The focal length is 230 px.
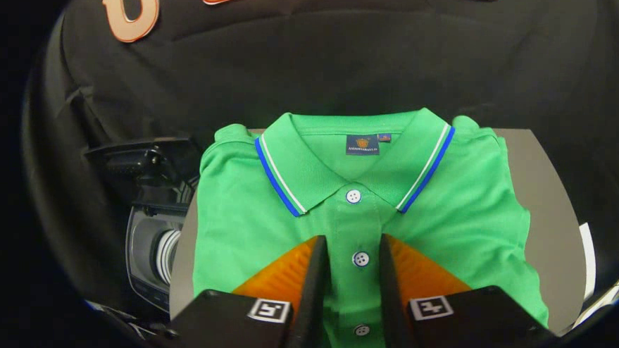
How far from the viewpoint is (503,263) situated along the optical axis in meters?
0.10

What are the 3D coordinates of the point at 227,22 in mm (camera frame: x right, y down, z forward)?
(-212, -383, 399)

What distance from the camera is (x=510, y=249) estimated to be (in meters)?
0.11

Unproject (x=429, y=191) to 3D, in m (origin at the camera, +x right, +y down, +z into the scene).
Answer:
(0.092, 0.018, 0.161)

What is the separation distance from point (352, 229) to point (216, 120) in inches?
25.72

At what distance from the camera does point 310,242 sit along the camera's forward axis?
14.0 centimetres

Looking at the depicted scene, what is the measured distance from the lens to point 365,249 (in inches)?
5.40

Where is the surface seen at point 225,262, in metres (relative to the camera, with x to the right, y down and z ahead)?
(-0.063, 0.074, 0.149)

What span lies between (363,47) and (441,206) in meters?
0.46

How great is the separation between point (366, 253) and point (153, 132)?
93.7cm

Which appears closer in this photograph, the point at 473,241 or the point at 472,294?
the point at 472,294

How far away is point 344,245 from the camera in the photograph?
0.14 metres

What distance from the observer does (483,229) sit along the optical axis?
0.13m

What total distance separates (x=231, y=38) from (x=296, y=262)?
0.55 m

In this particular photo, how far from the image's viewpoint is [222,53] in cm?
47.3

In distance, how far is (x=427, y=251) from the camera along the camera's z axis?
13.3 centimetres

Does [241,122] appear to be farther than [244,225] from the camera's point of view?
Yes

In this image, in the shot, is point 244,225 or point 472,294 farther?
point 244,225

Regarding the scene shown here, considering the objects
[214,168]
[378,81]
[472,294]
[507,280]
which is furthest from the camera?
[378,81]

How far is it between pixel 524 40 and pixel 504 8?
0.14 m

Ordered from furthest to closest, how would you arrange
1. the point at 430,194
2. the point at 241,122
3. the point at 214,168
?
1. the point at 241,122
2. the point at 214,168
3. the point at 430,194

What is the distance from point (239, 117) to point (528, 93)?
0.94 metres

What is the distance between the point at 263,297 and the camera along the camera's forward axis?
0.275ft
